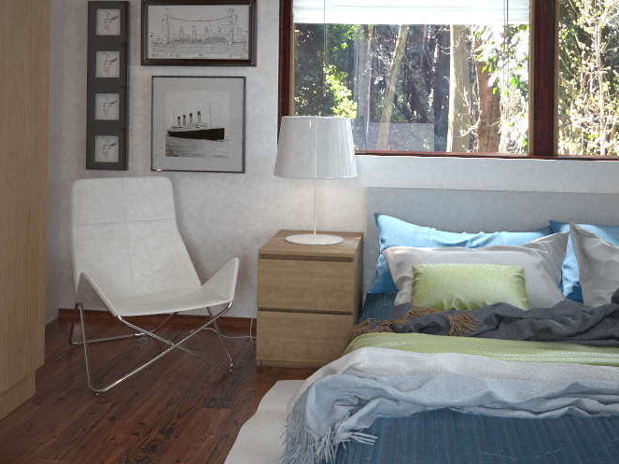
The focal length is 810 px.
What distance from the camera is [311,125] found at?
12.2 ft

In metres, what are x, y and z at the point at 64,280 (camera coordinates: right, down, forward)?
(-1.32, 0.25, 4.49)

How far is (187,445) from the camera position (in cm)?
292

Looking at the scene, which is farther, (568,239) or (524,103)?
(524,103)

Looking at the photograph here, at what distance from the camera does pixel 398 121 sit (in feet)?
14.0

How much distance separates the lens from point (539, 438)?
2.25 m

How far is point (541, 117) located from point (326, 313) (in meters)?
1.53

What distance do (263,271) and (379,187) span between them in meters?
0.86

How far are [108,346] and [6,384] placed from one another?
127 centimetres

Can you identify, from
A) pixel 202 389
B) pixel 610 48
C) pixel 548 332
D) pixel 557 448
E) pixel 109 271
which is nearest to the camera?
pixel 557 448

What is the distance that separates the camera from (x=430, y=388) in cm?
235

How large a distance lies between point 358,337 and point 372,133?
5.37 feet

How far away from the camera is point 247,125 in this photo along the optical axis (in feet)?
13.9

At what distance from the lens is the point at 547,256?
3628 mm

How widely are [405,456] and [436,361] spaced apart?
0.48m

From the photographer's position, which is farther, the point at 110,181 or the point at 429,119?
the point at 429,119

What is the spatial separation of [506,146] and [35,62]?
2.46m

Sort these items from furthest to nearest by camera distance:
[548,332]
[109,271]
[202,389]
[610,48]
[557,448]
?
[610,48] → [109,271] → [202,389] → [548,332] → [557,448]

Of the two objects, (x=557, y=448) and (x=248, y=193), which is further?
(x=248, y=193)

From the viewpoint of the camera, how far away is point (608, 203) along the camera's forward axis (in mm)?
4014

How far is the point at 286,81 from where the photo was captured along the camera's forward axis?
4.30m

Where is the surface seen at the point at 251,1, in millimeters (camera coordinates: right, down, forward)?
(-300, -1182, 4080)

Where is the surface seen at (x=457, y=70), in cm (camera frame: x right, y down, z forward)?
(77, -84, 418)
